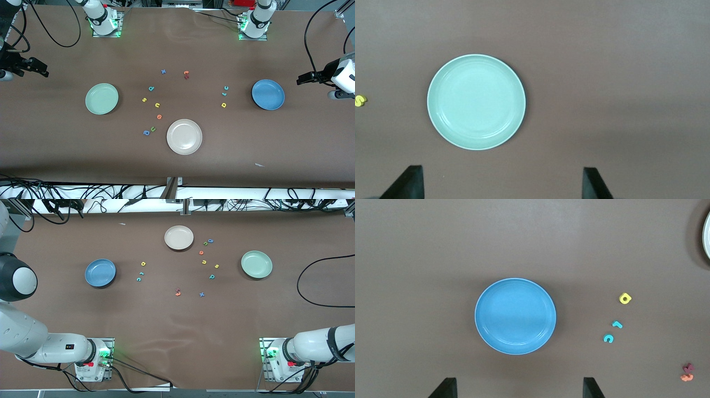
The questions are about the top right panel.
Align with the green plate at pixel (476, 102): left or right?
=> left
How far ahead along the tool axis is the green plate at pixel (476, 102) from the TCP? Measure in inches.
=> 15.9
